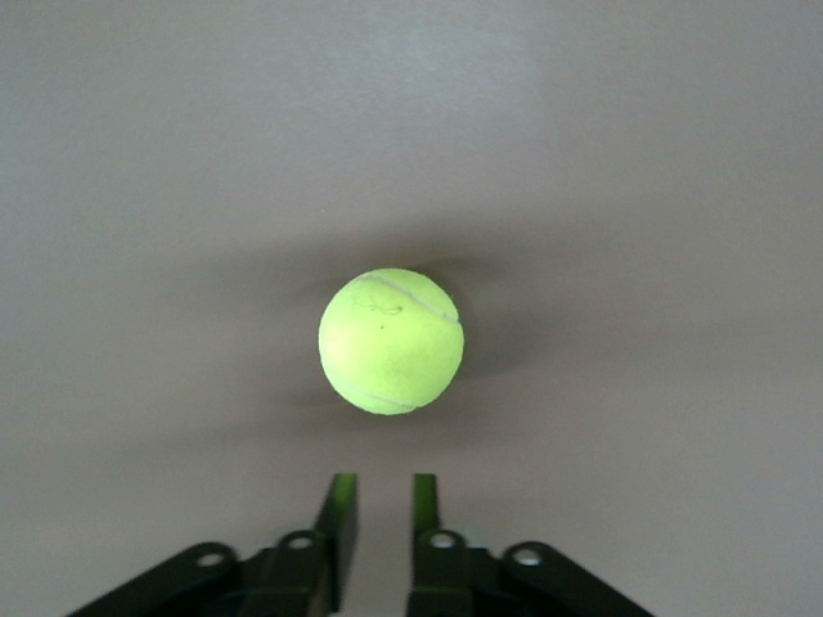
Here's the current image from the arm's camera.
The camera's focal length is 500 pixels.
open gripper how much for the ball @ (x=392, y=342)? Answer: Just about 0.064 m.
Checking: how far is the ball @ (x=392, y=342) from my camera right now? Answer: The ball @ (x=392, y=342) sits about 0.201 m away.
